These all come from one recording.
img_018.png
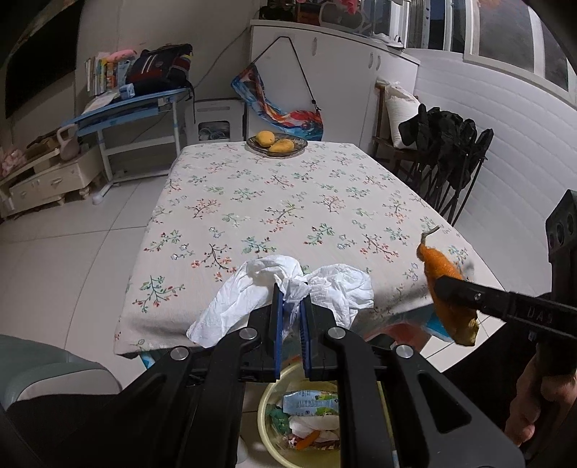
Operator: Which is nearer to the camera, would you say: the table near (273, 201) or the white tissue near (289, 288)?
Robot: Going with the white tissue.
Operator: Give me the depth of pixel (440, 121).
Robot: Pixel (440, 121) sits about 85.4 cm away.
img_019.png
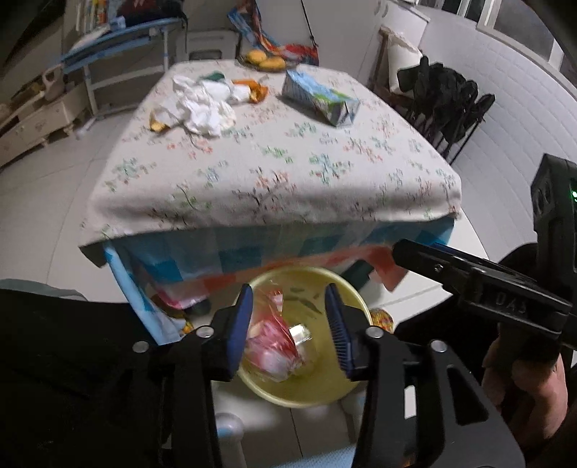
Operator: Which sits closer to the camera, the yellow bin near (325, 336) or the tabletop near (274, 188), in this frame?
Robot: The tabletop is closer.
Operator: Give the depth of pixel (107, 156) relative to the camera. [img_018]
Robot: Approximately 108.9 cm.
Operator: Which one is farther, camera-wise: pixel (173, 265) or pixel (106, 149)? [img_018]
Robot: Probably pixel (106, 149).
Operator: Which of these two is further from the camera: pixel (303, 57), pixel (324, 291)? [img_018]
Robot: I'd go with pixel (303, 57).
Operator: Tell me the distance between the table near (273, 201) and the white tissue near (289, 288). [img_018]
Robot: It comes to 24.2 cm.
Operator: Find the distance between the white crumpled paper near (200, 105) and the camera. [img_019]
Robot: About 21.1 cm from the camera.
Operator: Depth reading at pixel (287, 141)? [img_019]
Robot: About 23.1 cm.
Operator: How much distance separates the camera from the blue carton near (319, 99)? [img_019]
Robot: About 26.0 cm.
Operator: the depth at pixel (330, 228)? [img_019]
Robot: Estimated at 26.8 cm.
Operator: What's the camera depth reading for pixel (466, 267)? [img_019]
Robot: Close to 8.3 cm.
